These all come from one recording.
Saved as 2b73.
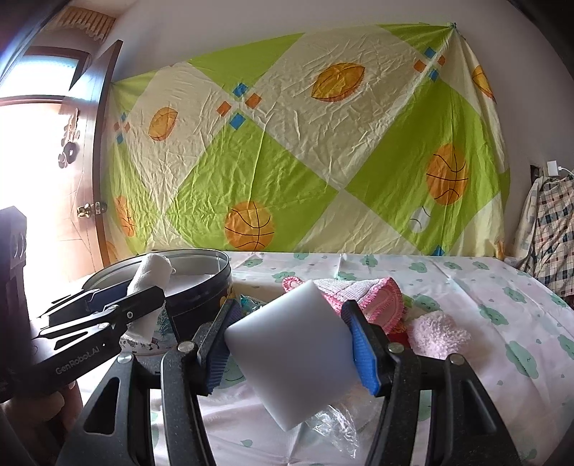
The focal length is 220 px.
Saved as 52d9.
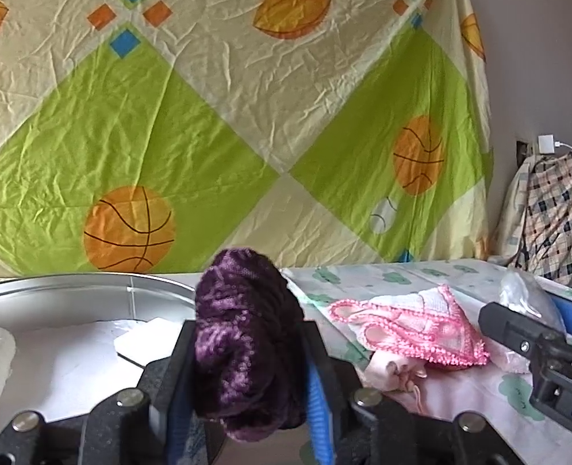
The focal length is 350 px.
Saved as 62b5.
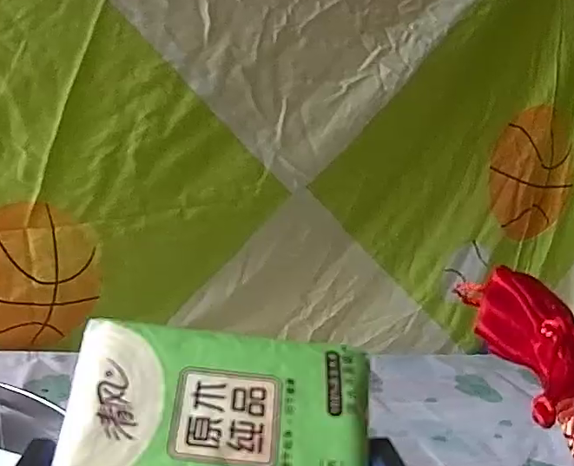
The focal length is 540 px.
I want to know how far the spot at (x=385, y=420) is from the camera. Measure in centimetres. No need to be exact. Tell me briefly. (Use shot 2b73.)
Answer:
Its depth is about 4cm.
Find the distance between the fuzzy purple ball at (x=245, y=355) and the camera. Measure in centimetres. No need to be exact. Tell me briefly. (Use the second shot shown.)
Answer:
Estimated at 9cm.
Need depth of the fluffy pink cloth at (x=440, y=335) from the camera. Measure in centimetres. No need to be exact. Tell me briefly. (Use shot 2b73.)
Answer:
It's about 16cm away.
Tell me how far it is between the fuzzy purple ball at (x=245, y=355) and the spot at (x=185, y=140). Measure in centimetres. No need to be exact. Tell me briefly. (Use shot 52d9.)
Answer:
Around 47cm.
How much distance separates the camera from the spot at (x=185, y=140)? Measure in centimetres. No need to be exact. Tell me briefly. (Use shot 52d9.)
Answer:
Depth: 50cm.
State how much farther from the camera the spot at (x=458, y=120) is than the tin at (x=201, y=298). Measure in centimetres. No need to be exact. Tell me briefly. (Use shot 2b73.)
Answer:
by 14cm
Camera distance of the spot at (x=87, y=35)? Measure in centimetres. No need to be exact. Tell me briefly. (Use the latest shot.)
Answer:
About 41cm from the camera.
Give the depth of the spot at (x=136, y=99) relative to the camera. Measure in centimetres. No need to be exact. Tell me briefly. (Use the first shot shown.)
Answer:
Approximately 56cm.
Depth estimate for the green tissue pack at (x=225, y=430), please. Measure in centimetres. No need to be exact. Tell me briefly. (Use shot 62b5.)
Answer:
Roughly 10cm.
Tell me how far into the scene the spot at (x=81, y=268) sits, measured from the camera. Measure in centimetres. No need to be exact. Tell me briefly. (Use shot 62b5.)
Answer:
Approximately 45cm.
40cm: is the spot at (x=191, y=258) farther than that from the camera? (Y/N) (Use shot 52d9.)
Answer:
Y.
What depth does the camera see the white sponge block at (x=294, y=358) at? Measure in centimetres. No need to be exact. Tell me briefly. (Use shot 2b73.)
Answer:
Somewhere near 9cm.
